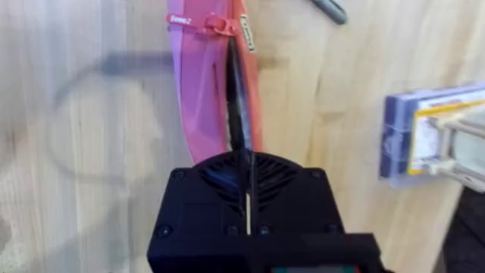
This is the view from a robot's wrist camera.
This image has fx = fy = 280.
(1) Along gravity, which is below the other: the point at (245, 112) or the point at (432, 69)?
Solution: the point at (432, 69)
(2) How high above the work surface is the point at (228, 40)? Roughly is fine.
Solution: approximately 9 centimeters
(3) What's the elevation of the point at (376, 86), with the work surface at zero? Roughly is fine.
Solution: approximately 0 centimeters
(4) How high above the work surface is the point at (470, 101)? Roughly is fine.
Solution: approximately 4 centimeters
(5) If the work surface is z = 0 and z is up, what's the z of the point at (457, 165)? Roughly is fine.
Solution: approximately 6 centimeters
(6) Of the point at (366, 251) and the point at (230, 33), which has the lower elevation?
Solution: the point at (230, 33)
